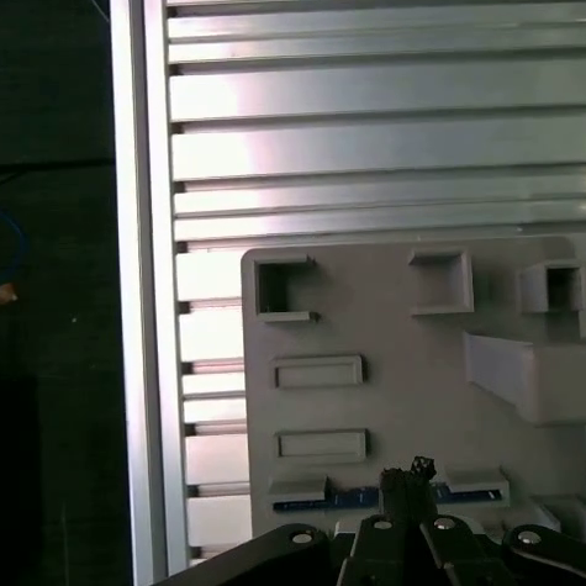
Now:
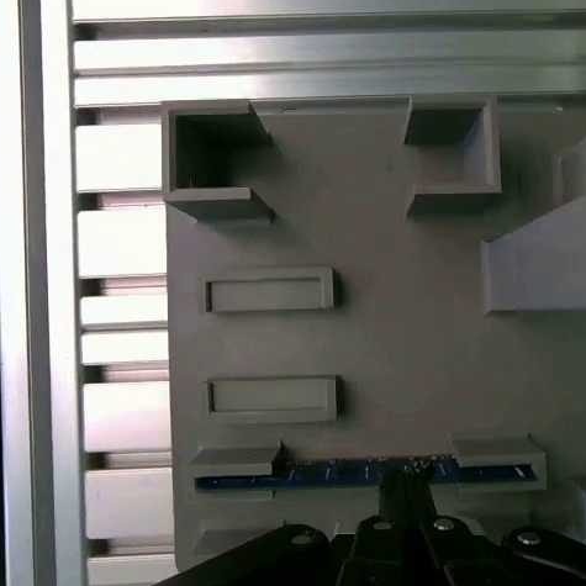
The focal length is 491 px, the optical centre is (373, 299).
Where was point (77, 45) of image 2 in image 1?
[176, 196]
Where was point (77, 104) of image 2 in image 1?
[176, 238]
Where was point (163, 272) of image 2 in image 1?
[239, 356]
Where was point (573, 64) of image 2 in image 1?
[527, 201]
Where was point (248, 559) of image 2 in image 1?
on the gripper
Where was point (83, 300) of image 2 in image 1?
[183, 377]
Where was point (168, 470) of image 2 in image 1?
[246, 497]
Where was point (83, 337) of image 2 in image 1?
[184, 403]
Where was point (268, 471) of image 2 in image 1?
[321, 498]
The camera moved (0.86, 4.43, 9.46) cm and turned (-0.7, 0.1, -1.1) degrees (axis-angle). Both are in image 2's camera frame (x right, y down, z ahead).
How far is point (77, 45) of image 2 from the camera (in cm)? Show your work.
Same point in image 1: (176, 196)
Lens distortion: small
Corrected for the turn = (176, 196) rotated by (0.7, -0.1, 1.1) degrees = (177, 186)
Disparity in y = 186 - 45 = 141 px
Pixels from centre = 186 - 299 = -113 px
Depth = (focal length * move down - pixels from centre * move ahead) / disparity = (491 * 4.43 - (-113) * 9.46) / 141 = (2175.13 - (-1068.98)) / 141 = 3244.11 / 141 = 23.0 cm
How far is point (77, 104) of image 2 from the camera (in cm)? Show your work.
Same point in image 1: (176, 238)
Lens distortion: small
Corrected for the turn = (176, 238) rotated by (0.7, -0.1, 1.1) degrees = (176, 228)
Disparity in y = 228 - 104 = 124 px
Pixels from centre = 228 - 299 = -71 px
Depth = (focal length * move down - pixels from centre * move ahead) / disparity = (491 * 4.43 - (-71) * 9.46) / 124 = (2175.13 - (-671.66)) / 124 = 2846.79 / 124 = 23.0 cm
